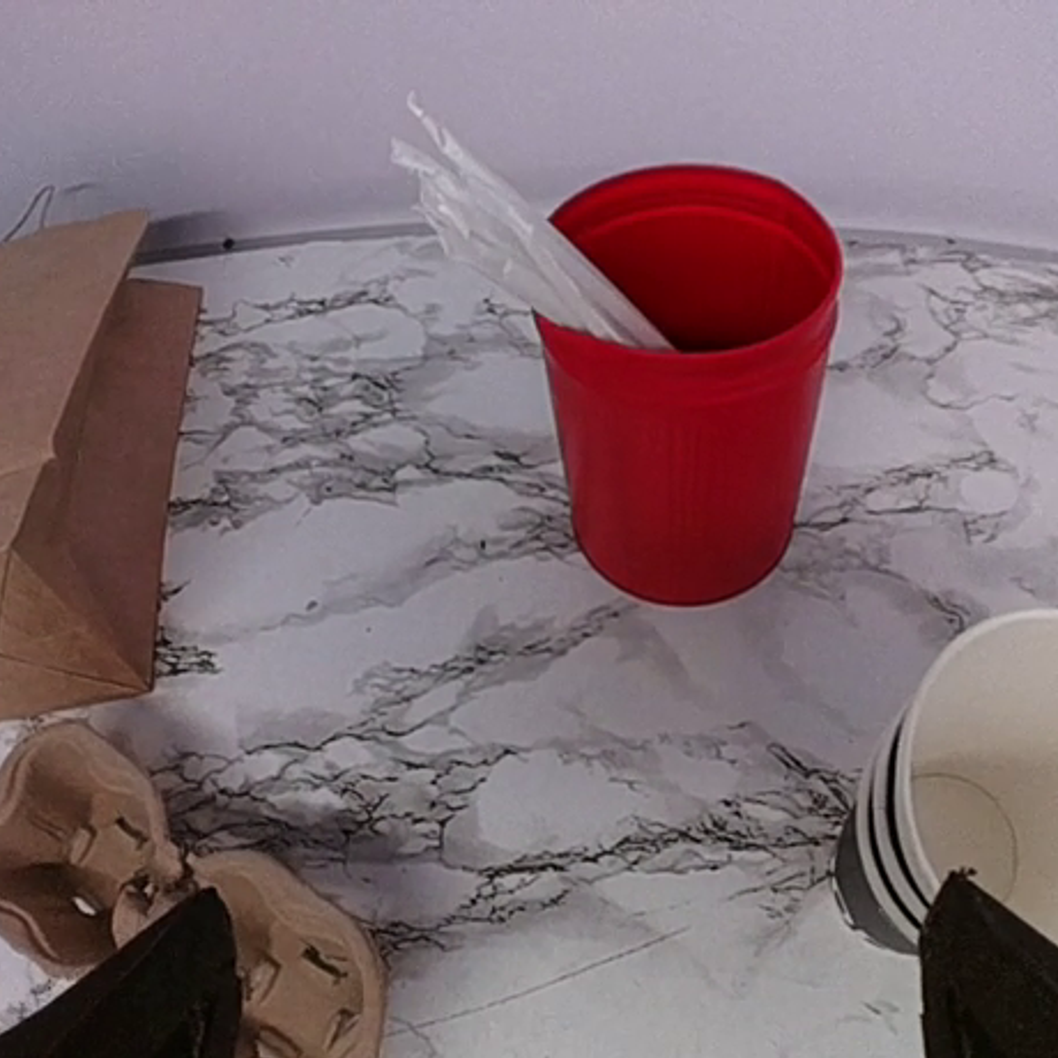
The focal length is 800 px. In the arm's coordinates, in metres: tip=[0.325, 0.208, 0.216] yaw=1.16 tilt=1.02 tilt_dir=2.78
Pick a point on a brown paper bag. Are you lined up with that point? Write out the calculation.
Brown paper bag: pixel (21, 380)
Going straight down, the gripper lands at: (632, 980)
Offset right in the picture ~ -0.285 m
Offset up in the picture ~ 0.244 m
Picture right, in the arm's axes = (cos(yaw), sin(yaw)) = (cos(1.16), sin(1.16)) = (0.399, 0.917)
Picture up, in the arm's axes = (-sin(yaw), cos(yaw)) = (-0.917, 0.399)
Move = offset right * picture right + offset up * picture up = -0.285 * (0.399, 0.917) + 0.244 * (-0.917, 0.399) = (-0.337, -0.164) m
New position = tip + move = (0.325, 0.208) + (-0.337, -0.164) = (-0.012, 0.044) m
Length of the move = sqrt((-0.337)**2 + (-0.164)**2) = 0.375 m
Lined up (within 0.02 m)? 0.375 >= 0.02, so no
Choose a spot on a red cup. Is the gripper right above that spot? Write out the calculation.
Red cup: pixel (686, 447)
Going straight down, the gripper lands at: (632, 980)
Offset right in the picture ~ 0.028 m
Offset up in the picture ~ 0.155 m
Picture right, in the arm's axes = (cos(yaw), sin(yaw)) = (cos(1.16), sin(1.16)) = (0.399, 0.917)
Picture up, in the arm's axes = (-sin(yaw), cos(yaw)) = (-0.917, 0.399)
Move = offset right * picture right + offset up * picture up = 0.028 * (0.399, 0.917) + 0.155 * (-0.917, 0.399) = (-0.131, 0.088) m
New position = tip + move = (0.325, 0.208) + (-0.131, 0.088) = (0.194, 0.296) m
Length of the move = sqrt((-0.131)**2 + 0.088**2) = 0.158 m
Lined up (within 0.02 m)? 0.158 >= 0.02, so no
